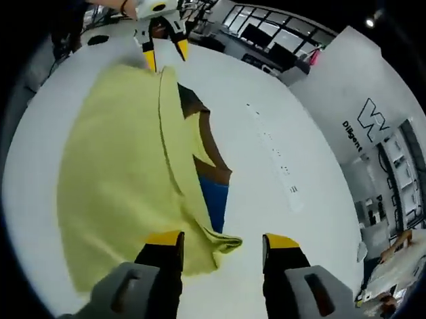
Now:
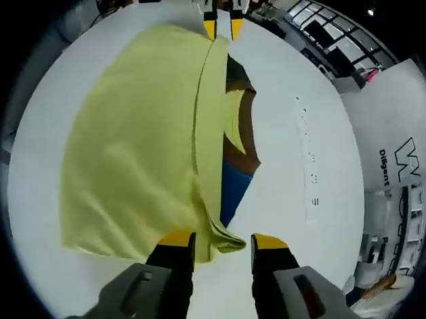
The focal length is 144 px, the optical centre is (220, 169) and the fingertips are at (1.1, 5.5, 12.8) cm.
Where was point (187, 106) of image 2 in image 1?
[155, 137]
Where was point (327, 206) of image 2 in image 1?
[307, 190]
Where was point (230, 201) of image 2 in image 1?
[216, 210]
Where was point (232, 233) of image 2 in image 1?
[227, 234]
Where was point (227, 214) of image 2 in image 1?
[217, 222]
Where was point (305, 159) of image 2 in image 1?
[271, 155]
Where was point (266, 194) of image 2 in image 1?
[246, 197]
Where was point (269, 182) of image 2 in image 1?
[245, 186]
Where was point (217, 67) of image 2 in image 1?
[171, 96]
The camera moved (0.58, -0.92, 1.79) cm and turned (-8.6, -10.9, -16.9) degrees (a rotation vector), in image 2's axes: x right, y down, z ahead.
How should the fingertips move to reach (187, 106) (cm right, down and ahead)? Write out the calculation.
Match in image 1: (155, 137)
Lens distortion: too large to triangulate
Depth by eye ≈ 15.3 cm
Right of the camera ≈ -3.8 cm
Down from the camera ≈ -7.4 cm
From the fingertips = (right, down, depth) - fingertips = (-3.8, -7.4, 15.3) - (1.1, 5.5, 12.8) = (-4.9, -12.9, 2.5) cm
Would the fingertips close on that exact spot? no
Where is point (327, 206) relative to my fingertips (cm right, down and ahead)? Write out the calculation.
Match in image 1: (307, 190)
Lens distortion: too large to triangulate
Depth by eye ≈ 23.9 cm
Right of the camera ≈ 23.1 cm
Down from the camera ≈ 8.0 cm
From the fingertips = (right, down, depth) - fingertips = (23.1, 8.0, 23.9) - (1.1, 5.5, 12.8) = (22.0, 2.5, 11.1) cm
Would the fingertips close on that exact spot? no
